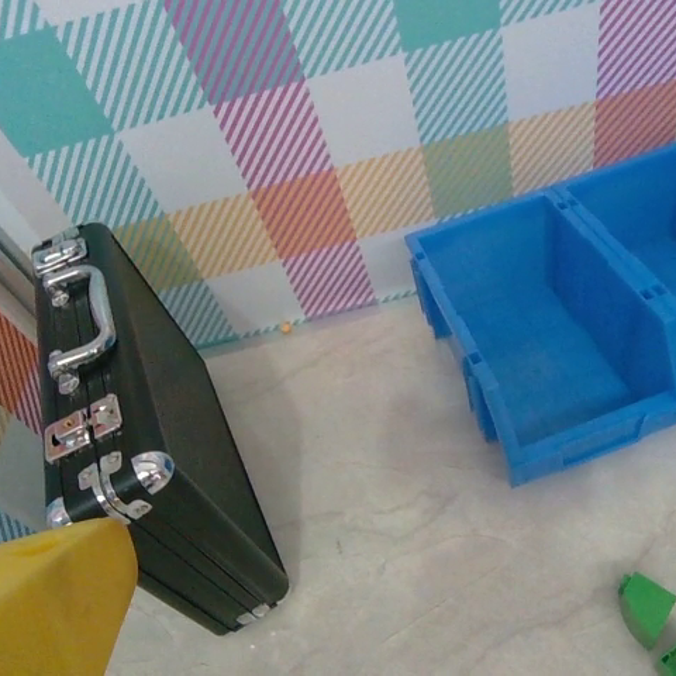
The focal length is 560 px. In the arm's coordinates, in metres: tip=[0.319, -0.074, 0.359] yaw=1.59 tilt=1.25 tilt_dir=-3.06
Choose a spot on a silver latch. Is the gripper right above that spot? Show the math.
Silver latch: pixel (66, 435)
Going straight down, the gripper lands: below the image
Gap right in the image ≈ -0.203 m
Gap up in the image ≈ 0.130 m
Image right, in the arm's axes = (cos(yaw), sin(yaw)) = (cos(1.59), sin(1.59)) = (-0.019, 1.000)
Image up, in the arm's axes = (-sin(yaw), cos(yaw)) = (-1.000, -0.019)
Move = gap right × image right + gap up × image up = -0.203 × (-0.019, 1.000) + 0.130 × (-1.000, -0.019) = (-0.126, -0.205) m
Goal = tip + move = (0.319, -0.074) + (-0.126, -0.205) = (0.193, -0.279) m
Distance to move = √((-0.126)² + (-0.205)²) = 0.241 m
Lined up (within 0.02 m)? 0.241 ≥ 0.02, so no
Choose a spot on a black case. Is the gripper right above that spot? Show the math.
Black case: pixel (138, 442)
Going straight down, the gripper lands: below the image
Gap right in the image ≈ -0.164 m
Gap up in the image ≈ 0.126 m
Image right, in the arm's axes = (cos(yaw), sin(yaw)) = (cos(1.59), sin(1.59)) = (-0.019, 1.000)
Image up, in the arm's axes = (-sin(yaw), cos(yaw)) = (-1.000, -0.019)
Move = gap right × image right + gap up × image up = -0.164 × (-0.019, 1.000) + 0.126 × (-1.000, -0.019) = (-0.123, -0.166) m
Goal = tip + move = (0.319, -0.074) + (-0.123, -0.166) = (0.196, -0.240) m
Distance to move = √((-0.123)² + (-0.166)²) = 0.207 m
Lined up (within 0.02 m)? 0.207 ≥ 0.02, so no
